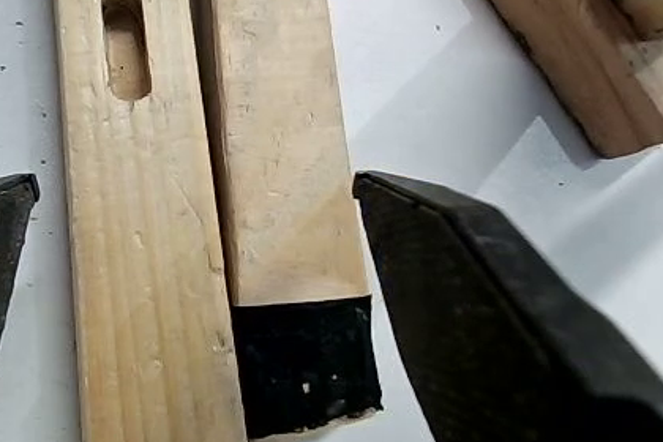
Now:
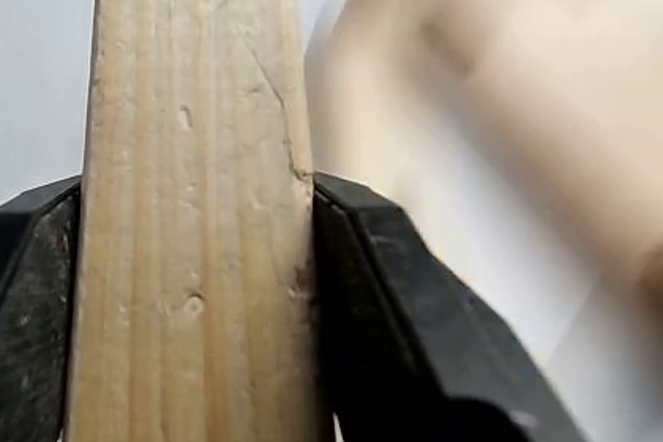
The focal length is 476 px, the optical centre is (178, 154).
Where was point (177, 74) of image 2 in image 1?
moved
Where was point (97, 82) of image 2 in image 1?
moved
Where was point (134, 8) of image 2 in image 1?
moved
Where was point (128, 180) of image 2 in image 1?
moved
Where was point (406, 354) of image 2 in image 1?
on the gripper
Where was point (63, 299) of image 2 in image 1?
on the gripper
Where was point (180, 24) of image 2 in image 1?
moved
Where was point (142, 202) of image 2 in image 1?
moved
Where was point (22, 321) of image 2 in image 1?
on the gripper
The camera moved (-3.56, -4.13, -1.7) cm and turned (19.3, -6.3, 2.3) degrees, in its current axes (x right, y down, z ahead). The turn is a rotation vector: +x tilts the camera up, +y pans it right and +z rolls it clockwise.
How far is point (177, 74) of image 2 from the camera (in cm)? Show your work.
In image 1: it moved, so can't triangulate
Depth by eye ≈ 8.6 cm
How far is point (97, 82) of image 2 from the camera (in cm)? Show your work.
In image 1: it moved, so can't triangulate
Depth by eye ≈ 8.7 cm
